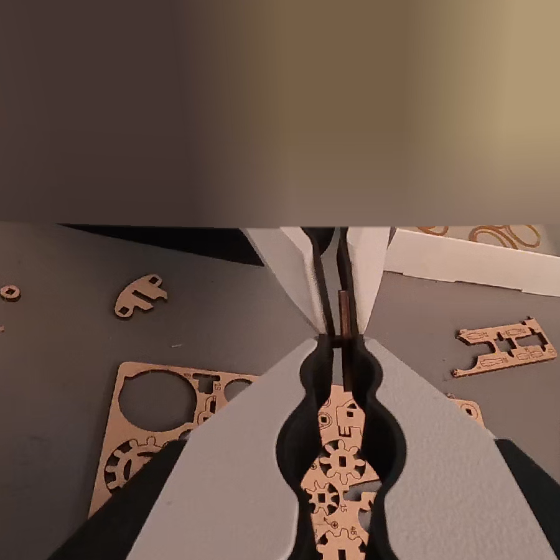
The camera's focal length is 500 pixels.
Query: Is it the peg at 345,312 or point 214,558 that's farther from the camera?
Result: Looks like the peg at 345,312.
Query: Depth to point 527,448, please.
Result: Close to 24.2 cm.
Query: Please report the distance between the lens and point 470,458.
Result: About 8.2 cm.
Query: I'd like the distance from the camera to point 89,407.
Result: Somewhere near 21.3 cm.
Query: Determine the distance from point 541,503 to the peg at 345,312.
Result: Looks like 8.9 cm.
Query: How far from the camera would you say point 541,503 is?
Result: It's 7.0 cm away.
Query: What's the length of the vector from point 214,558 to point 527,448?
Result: 23.2 cm or so.
